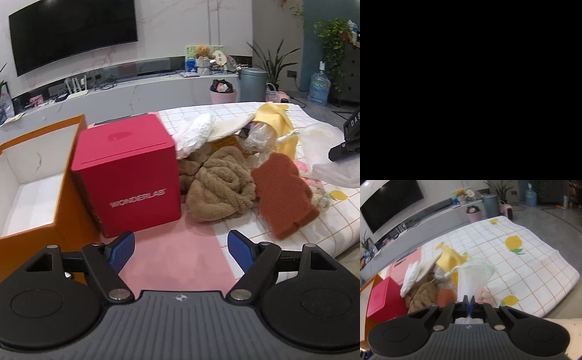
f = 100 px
<question>how far behind the spot at pixel (x=502, y=249), depth-wise, is the spot at pixel (x=506, y=208) (centimeters)? Digits only.</question>
<answer>82.7</answer>
<question>how far behind the lemon-print cloth near (x=519, y=263), depth-wise, is the spot at pixel (x=462, y=255) (centimeters)? Digits only.</question>
<answer>9.0</answer>
<question>how far behind the spot at pixel (x=445, y=297), depth-wise, is the spot at pixel (x=503, y=267) (centimeters)? Digits only.</question>
<answer>9.9</answer>
<question>Of the spot at pixel (x=395, y=259) and the spot at pixel (x=551, y=248), which sits deeper in the scene?</question>
<answer>spot at pixel (x=395, y=259)</answer>
<question>What's the 3D distance the spot at pixel (x=395, y=259) to the lemon-print cloth near (x=519, y=263) (centimeters)? Digits only.</question>
<answer>194.8</answer>
